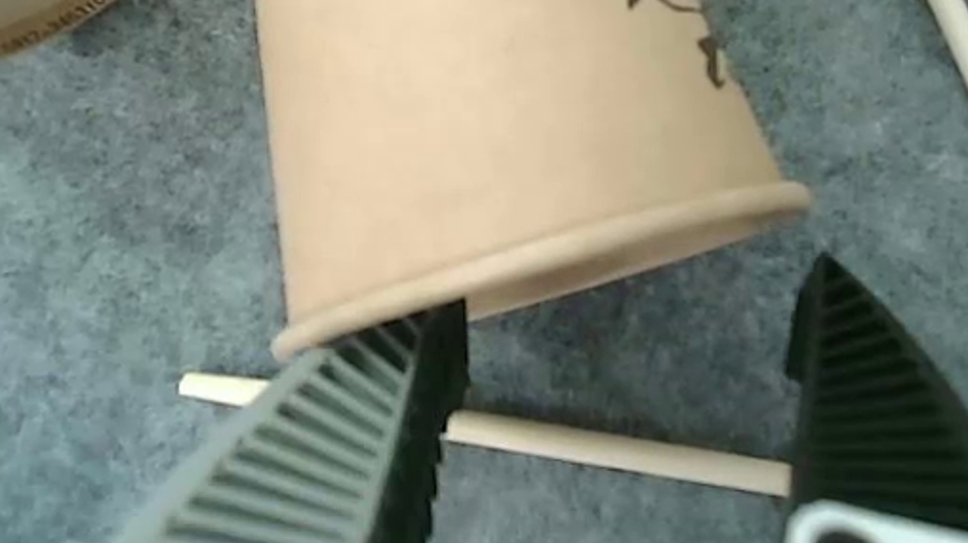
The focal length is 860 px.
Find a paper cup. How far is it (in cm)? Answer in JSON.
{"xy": [458, 33], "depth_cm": 10.1}
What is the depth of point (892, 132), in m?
0.17
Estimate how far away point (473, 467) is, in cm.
16.3
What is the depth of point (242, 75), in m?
0.17
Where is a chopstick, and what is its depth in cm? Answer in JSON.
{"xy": [608, 454], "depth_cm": 16.0}
